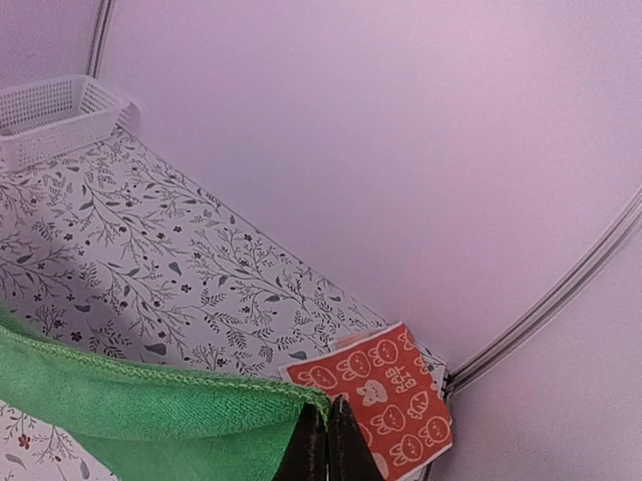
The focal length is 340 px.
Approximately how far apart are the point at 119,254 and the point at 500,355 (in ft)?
2.373

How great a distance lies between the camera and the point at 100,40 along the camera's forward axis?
66.9 cm

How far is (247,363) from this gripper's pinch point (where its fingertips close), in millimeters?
429

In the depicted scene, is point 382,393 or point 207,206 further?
point 207,206

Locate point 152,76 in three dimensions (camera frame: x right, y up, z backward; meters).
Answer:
(-0.393, 0.375, -0.666)

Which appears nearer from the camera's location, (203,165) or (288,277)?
(288,277)

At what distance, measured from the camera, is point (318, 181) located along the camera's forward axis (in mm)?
617

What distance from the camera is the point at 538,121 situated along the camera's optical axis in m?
0.419

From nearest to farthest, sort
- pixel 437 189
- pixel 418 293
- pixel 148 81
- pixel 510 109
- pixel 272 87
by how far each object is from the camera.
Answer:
1. pixel 510 109
2. pixel 437 189
3. pixel 272 87
4. pixel 418 293
5. pixel 148 81

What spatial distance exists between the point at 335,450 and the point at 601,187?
0.567 metres

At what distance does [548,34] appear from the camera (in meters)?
0.357

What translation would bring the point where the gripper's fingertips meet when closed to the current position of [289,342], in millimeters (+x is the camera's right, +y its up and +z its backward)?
(-56, -120, -453)

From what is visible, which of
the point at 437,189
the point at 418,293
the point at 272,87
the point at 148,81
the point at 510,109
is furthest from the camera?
the point at 148,81

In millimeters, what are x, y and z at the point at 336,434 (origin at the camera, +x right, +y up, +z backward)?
(3, -47, -72)

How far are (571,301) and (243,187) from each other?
66.5 cm

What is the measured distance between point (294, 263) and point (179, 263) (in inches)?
9.26

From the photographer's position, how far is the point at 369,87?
1.666ft

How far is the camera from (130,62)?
0.676 m

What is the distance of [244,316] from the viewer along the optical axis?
0.546 meters

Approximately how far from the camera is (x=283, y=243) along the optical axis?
27.96 inches

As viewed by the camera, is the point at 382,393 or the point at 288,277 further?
the point at 288,277

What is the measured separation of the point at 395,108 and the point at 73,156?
68.9 centimetres

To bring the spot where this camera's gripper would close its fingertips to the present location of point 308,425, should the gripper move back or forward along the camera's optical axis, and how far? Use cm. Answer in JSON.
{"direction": "back", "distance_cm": 1.8}

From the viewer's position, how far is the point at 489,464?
0.390 metres

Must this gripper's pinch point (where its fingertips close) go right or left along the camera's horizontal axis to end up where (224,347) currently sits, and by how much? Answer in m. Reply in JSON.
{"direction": "left", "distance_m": 0.151}

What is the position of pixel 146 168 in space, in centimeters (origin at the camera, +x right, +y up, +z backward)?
(-40.4, 16.0, -70.5)

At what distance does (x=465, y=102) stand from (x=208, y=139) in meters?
0.510
